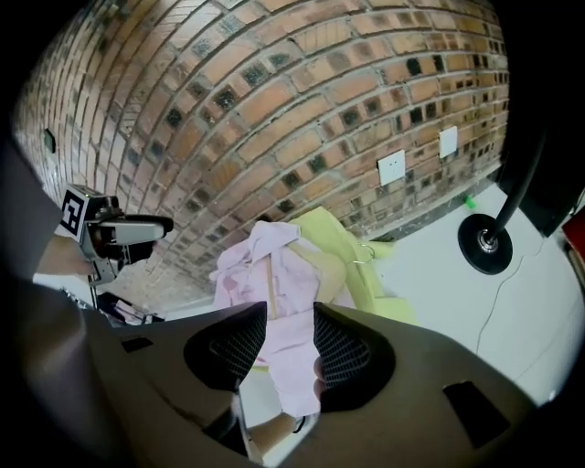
(1) Tell me the distance between the camera and the surface at x=216, y=131. No need to be exact. Answer in a sentence.
Solution: The picture puts the surface at x=216, y=131 at a depth of 267 millimetres.
(2) depth of the surface at x=175, y=300
No need to be exact. Answer in a sentence.
Solution: From the lens, the surface at x=175, y=300 is about 1234 millimetres away.
(3) what is distance of the surface at x=377, y=239 to the camera
No need to be exact. Answer in a sentence.
Solution: In this image, the depth of the surface at x=377, y=239 is roughly 640 millimetres.
(4) From where this photo was taken, how far away is the surface at x=381, y=271? No need to be exact. Answer in a sentence.
Solution: The range from the camera to the surface at x=381, y=271 is 622 millimetres.
(5) How far does the surface at x=287, y=213 sit from the surface at x=398, y=220? No need to be exact. Answer in a sentence.
Solution: The distance separating the surface at x=398, y=220 and the surface at x=287, y=213 is roughly 559 millimetres.
(6) I'd like the distance from the camera to the surface at x=216, y=209. No need to be exact. Answer in a sentence.
Solution: From the lens, the surface at x=216, y=209 is about 445 millimetres away.
